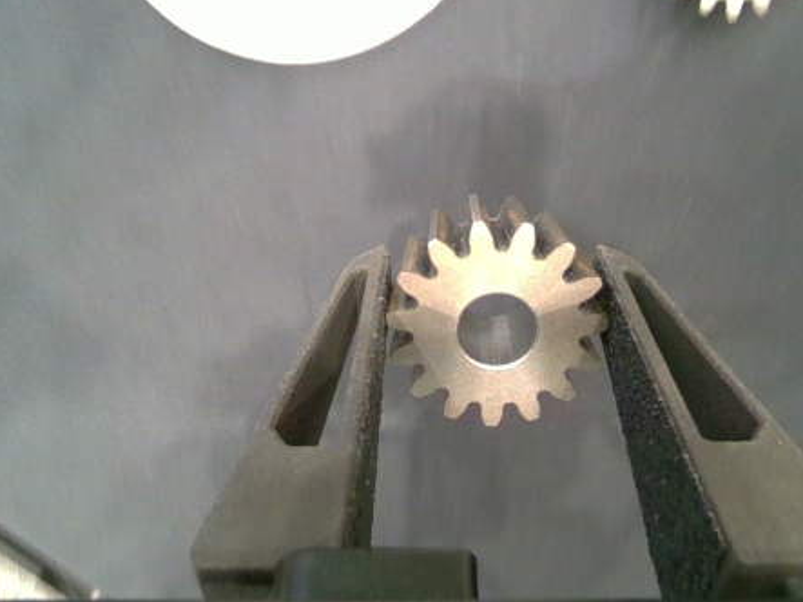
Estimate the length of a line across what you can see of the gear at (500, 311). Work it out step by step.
Physical span ~ 3.9 cm
Edges: (394, 296), (604, 326)
Apparent span = sqrt((604 - 394)**2 + (326 - 296)**2) = 212 px
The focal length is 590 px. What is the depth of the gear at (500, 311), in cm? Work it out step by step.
Depth = focal length * physical span / apparent span = 590 * 3.9 / 212 = 10.9 cm
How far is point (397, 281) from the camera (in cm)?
11.3
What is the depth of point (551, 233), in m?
0.11
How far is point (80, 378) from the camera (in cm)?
23.2
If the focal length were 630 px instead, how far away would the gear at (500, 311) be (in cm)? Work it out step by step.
Depth = focal length * physical span / apparent span = 630 * 3.9 / 212 = 11.6 cm
